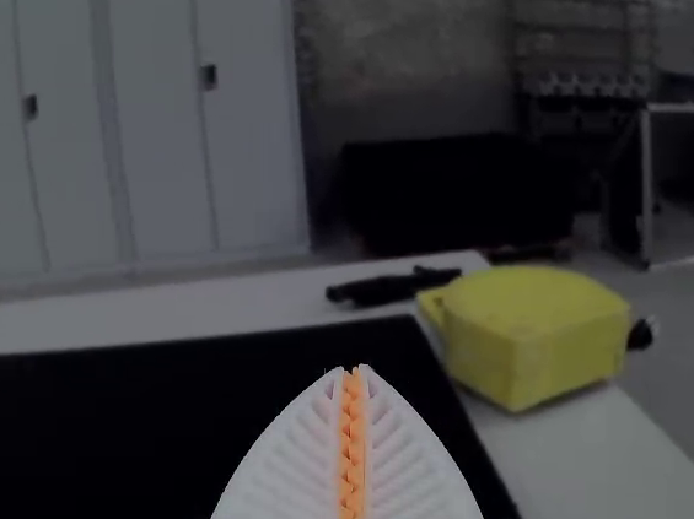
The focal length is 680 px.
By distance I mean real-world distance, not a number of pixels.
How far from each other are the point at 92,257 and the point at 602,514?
11.606 feet

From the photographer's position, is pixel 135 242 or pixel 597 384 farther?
pixel 135 242

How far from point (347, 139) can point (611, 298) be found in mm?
3568

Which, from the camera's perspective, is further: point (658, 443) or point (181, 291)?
point (181, 291)

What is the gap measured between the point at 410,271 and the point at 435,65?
3.240 meters

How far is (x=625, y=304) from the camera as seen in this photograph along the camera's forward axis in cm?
66.0

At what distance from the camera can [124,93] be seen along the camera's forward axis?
333.4cm

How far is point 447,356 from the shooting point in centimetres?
72.4

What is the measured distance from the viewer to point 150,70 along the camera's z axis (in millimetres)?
3313

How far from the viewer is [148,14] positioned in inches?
126.23

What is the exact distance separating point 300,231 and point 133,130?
107.7 cm

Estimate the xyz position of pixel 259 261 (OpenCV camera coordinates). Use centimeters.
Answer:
(-47.0, 1.3, 366.4)

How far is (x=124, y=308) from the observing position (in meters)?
1.014

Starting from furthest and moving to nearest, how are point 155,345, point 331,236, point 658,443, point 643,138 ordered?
point 331,236 > point 643,138 > point 155,345 > point 658,443

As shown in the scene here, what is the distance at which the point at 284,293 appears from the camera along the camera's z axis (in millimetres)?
1038

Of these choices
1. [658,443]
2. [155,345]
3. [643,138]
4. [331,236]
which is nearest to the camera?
[658,443]

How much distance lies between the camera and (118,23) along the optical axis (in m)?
3.199

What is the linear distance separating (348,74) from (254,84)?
2.617 ft

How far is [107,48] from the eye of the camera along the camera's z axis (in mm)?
3235

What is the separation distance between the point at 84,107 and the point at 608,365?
129.35 inches

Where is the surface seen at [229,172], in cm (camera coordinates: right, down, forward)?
(-62.6, -46.5, 355.9)

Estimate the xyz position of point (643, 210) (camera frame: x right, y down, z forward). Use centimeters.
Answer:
(146.1, -24.8, 305.5)

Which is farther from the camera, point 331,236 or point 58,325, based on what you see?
point 331,236
